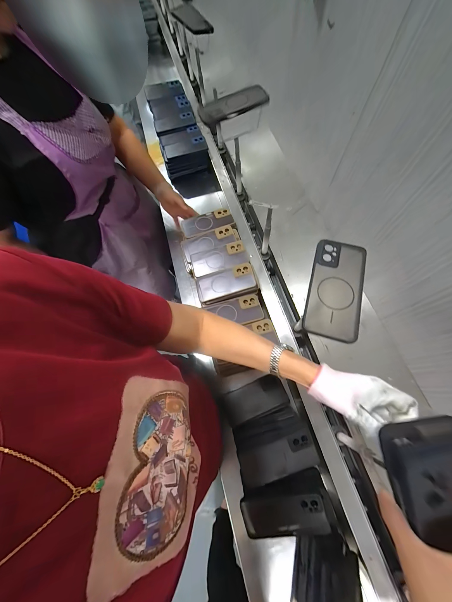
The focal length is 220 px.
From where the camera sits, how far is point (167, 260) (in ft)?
2.823

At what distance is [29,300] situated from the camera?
17.2 cm

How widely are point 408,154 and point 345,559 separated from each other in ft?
2.559

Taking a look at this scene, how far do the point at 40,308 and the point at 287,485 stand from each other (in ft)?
1.806

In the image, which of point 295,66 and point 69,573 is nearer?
point 69,573

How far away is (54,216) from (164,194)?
31.4cm

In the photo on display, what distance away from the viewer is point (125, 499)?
0.607 feet

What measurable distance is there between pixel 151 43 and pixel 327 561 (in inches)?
96.32

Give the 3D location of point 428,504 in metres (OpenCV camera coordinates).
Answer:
(0.176, 0.177, 0.189)

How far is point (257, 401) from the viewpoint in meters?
0.564

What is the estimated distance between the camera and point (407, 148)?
38.9 cm

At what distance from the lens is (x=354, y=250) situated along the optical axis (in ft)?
1.199

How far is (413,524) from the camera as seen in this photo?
0.195 meters

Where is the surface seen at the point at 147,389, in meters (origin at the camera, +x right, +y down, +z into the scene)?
(-0.081, 0.092, 0.225)

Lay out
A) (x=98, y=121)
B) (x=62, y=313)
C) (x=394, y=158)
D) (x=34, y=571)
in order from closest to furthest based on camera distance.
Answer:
(x=34, y=571)
(x=62, y=313)
(x=394, y=158)
(x=98, y=121)

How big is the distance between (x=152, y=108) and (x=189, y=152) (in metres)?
0.312

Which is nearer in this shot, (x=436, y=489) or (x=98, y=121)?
(x=436, y=489)

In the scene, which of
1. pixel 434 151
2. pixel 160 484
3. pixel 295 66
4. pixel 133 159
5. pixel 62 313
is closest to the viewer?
pixel 62 313

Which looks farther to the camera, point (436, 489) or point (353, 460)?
point (353, 460)

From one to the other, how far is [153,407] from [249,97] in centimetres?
65.4

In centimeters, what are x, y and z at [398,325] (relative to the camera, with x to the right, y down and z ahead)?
(40.7, 5.8, 51.3)

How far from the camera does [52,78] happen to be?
1.596 feet

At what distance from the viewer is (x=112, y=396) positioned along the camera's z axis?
0.628ft
